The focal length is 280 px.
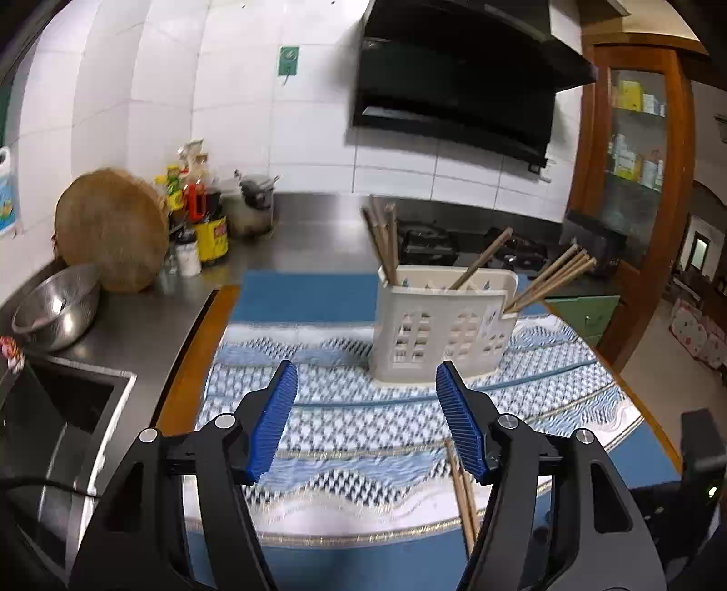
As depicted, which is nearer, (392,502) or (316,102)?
(392,502)

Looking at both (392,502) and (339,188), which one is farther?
(339,188)

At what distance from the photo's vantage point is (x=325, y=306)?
0.507 meters

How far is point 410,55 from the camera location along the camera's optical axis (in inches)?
28.30

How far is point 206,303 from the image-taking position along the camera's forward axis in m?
0.512

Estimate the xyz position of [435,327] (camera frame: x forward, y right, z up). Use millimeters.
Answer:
(311, 79, -38)

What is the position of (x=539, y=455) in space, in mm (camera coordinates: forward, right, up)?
(61, 51, -48)

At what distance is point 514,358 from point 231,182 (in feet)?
3.012

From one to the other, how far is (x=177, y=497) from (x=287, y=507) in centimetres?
20.6

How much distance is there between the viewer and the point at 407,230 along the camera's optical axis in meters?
0.889

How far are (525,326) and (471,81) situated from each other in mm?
929

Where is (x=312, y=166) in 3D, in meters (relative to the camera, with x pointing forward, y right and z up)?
(0.968, -0.202, 0.479)

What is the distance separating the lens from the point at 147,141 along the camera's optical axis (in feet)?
1.716

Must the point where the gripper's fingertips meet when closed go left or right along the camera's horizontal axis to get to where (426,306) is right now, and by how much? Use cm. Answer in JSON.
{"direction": "right", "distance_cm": 6.5}

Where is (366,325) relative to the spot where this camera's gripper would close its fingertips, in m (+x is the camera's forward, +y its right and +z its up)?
(0.343, 0.000, -0.019)

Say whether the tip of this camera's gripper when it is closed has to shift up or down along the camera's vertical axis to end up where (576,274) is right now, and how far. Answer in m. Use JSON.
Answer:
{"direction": "up", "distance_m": 0.058}

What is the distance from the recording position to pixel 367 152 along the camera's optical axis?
0.975 metres

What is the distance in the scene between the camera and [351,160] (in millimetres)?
980

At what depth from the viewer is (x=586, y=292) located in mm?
831

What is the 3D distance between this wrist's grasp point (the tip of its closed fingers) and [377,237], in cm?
15.1

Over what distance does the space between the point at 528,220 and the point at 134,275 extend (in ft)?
5.095

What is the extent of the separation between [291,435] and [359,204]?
0.929m

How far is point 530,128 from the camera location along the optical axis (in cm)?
91.2

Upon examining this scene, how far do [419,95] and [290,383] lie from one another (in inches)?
41.66

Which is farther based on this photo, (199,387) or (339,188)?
(339,188)

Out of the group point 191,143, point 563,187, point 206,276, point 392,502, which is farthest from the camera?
point 563,187

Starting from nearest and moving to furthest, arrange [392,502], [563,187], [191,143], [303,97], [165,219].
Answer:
[392,502] → [165,219] → [191,143] → [303,97] → [563,187]
